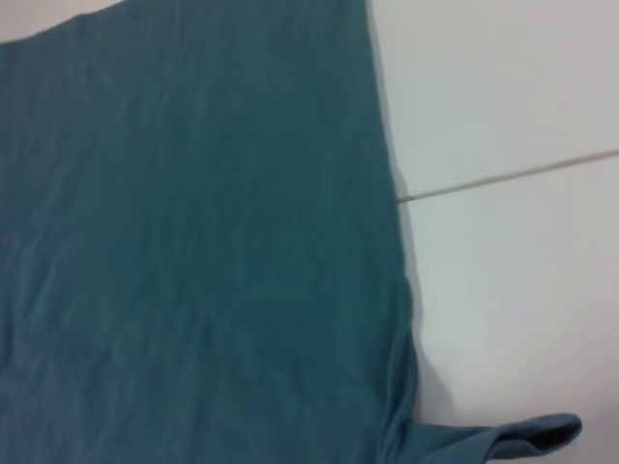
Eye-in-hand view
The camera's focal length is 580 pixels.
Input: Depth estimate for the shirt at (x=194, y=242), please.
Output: 0.378 m.
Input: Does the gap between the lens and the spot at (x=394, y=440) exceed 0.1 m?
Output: Yep.
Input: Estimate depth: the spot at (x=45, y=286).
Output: 0.398 m.
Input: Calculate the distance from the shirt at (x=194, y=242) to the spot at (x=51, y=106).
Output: 0.223 m.
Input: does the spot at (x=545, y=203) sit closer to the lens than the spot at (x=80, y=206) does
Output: Yep.
